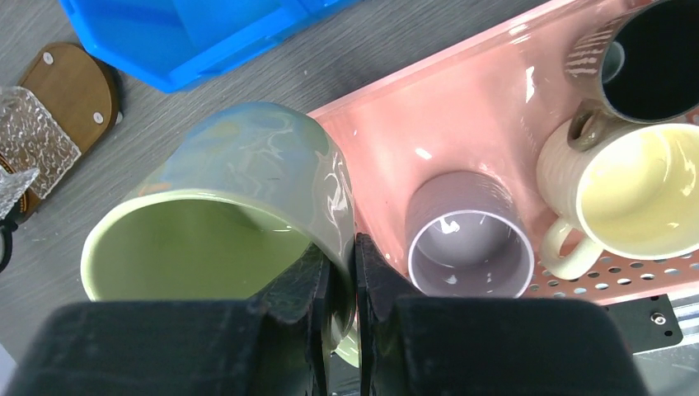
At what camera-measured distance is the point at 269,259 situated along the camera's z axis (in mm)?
176

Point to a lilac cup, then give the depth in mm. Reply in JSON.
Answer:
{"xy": [471, 239], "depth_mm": 338}

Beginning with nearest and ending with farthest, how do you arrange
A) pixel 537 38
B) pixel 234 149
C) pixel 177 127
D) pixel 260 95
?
pixel 234 149, pixel 537 38, pixel 260 95, pixel 177 127

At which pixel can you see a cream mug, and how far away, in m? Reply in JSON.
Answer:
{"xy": [635, 190], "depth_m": 0.297}

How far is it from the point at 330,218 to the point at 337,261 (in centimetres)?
1.4

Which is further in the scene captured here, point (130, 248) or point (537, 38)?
point (537, 38)

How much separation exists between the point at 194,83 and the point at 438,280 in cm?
28.8

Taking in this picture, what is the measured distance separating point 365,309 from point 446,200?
0.209 m

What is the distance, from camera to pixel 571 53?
25.8 centimetres

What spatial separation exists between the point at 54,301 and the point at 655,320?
76.6cm

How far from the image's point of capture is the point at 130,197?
0.098 meters

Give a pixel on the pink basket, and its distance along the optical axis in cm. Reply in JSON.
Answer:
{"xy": [462, 108], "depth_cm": 31.1}

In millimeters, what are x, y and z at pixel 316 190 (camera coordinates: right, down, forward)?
(-11, -3, 111)

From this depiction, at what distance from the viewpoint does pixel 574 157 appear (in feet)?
0.797

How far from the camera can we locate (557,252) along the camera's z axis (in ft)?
0.977

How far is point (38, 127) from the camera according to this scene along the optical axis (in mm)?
401

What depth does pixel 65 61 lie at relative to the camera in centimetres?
36.6

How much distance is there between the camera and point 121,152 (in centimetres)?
41.9

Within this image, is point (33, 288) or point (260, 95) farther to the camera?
point (33, 288)

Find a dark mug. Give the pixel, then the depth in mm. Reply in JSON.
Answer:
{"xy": [660, 58], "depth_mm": 235}

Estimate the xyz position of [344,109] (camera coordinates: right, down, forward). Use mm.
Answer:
(-7, -82, 325)

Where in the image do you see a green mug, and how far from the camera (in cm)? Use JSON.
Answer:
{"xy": [240, 165], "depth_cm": 10.2}
